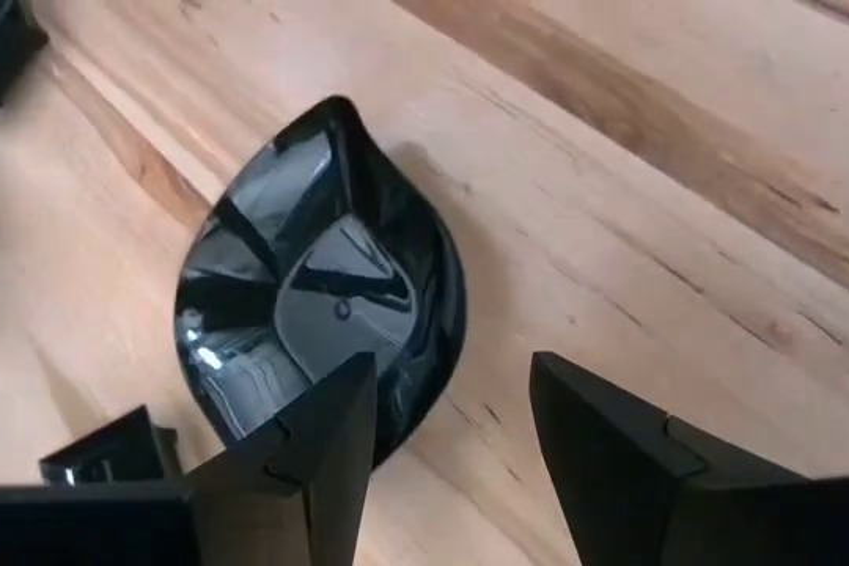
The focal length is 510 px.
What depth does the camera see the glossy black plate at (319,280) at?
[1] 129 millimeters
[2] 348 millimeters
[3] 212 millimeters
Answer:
1
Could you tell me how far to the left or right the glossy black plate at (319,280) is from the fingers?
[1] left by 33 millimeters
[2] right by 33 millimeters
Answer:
1
